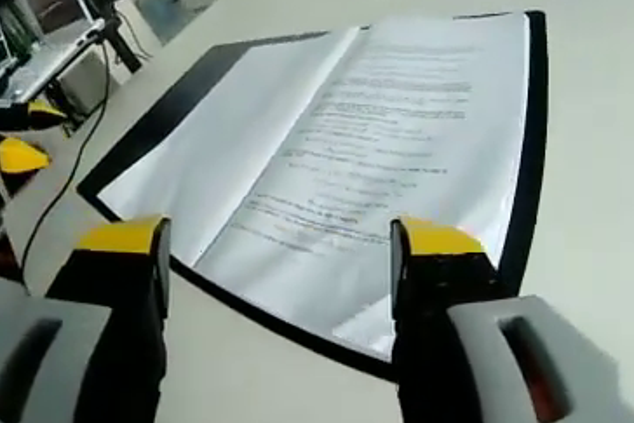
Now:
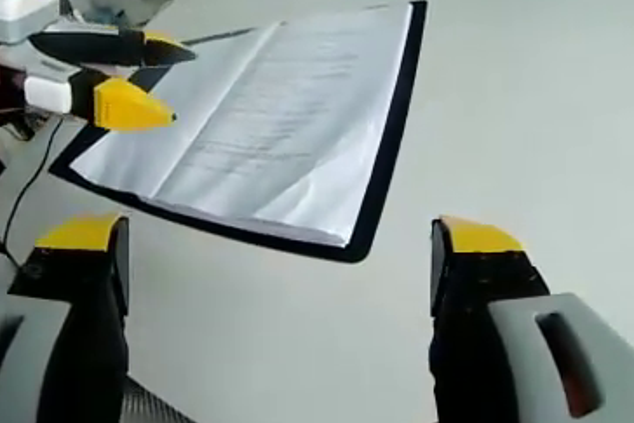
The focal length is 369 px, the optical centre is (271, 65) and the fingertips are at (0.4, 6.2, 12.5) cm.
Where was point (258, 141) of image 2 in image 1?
[340, 205]
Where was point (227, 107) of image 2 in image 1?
[294, 146]
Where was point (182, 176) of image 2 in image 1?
[232, 244]
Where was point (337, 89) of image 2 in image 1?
[448, 130]
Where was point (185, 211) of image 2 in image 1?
[236, 294]
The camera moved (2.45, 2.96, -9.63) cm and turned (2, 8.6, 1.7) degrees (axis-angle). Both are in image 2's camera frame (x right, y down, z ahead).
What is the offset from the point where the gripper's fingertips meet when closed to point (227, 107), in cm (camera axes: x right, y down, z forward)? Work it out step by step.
In image 1: (294, 146)
Lens distortion: small
Corrected for the turn = (294, 146) rotated by (-2, -8.6, -1.7) degrees = (241, 160)
Shift in y = 160 - 107 = 53 px
Pixels from centre = 160 - 65 = 95 px
Depth = (focal length * move down - pixels from centre * move ahead) / shift = (369 * 2.96 - 95 * (-9.63)) / 53 = (1092.24 - (-914.85)) / 53 = 2007.09 / 53 = 37.9 cm
Right of the camera = (x - centre x) * depth / focal length = (227 - 271) * 37.9 / 369 = -4.5 cm
Down from the camera = (y - centre y) * depth / focal length = (107 - 65) * 37.9 / 369 = 4.3 cm
Offset = (right, down, depth) - fingertips = (-4.5, 4.3, 37.9) - (0.4, 6.2, 12.5) = (-4.9, -1.9, 25.4) cm
Between the fingers? no
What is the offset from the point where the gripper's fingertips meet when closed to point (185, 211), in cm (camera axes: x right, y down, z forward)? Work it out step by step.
In image 1: (236, 294)
Lens distortion: too large to triangulate
Depth by eye: about 28.5 cm
Right of the camera: about -7.2 cm
Down from the camera: about 12.2 cm
Offset = (right, down, depth) - fingertips = (-7.2, 12.2, 28.5) - (0.4, 6.2, 12.5) = (-7.6, 6.0, 16.0) cm
Between the fingers? no
